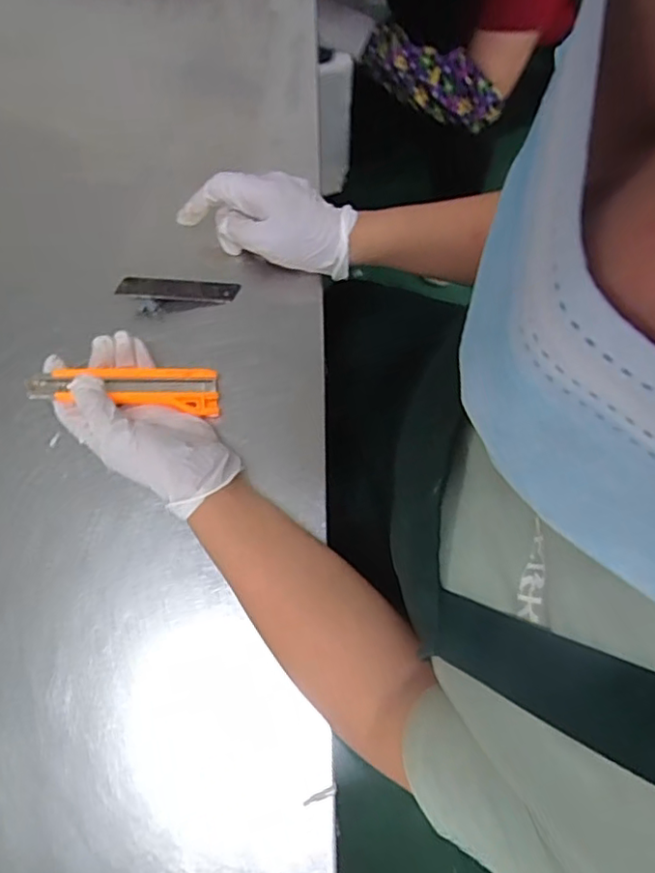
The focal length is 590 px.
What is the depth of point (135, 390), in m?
0.454
